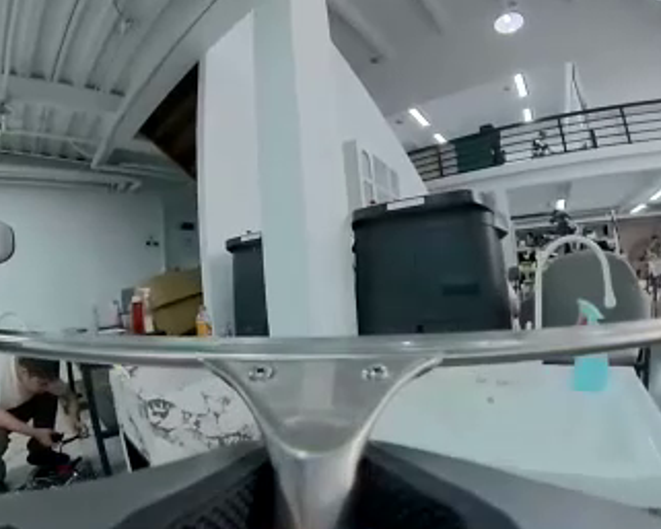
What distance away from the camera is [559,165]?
178.81 inches

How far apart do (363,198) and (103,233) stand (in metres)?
3.320

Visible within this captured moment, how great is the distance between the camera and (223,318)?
66.29 inches

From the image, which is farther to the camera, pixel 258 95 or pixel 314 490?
pixel 258 95

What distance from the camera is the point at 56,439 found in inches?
46.50

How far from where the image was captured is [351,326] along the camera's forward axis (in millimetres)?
1062

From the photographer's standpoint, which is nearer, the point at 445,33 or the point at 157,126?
the point at 157,126

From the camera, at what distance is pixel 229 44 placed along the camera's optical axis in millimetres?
1779

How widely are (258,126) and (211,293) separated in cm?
99.9

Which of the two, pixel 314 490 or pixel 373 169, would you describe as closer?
pixel 314 490

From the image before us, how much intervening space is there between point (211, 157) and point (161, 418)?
151.5 cm

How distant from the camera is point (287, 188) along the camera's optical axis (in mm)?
969

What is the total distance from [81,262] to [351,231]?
3760 mm

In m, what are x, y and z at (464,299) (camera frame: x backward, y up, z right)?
(-0.954, -0.108, 0.430)

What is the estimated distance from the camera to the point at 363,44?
17.246 ft

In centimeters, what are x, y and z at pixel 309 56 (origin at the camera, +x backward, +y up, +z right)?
(-102.1, 75.4, -6.8)

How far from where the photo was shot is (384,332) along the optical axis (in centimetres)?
109.4

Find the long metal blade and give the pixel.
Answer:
(338, 350)
